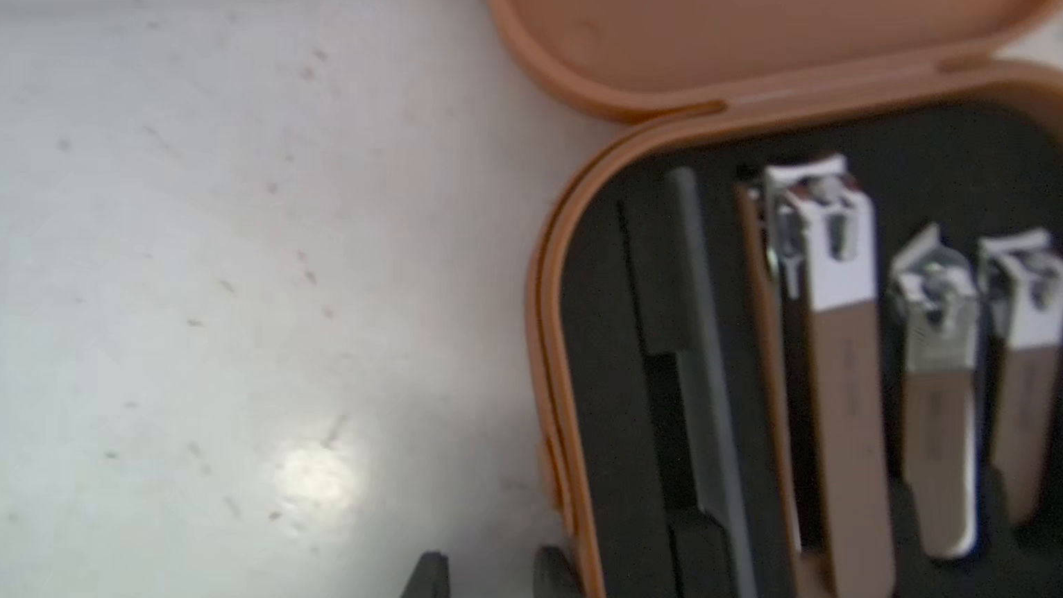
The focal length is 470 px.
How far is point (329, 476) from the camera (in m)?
0.10
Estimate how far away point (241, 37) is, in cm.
9.4
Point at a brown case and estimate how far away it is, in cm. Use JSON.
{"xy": [712, 23], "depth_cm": 8.9}
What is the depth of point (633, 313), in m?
0.08
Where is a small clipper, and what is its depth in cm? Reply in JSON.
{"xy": [1027, 278], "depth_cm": 8.0}
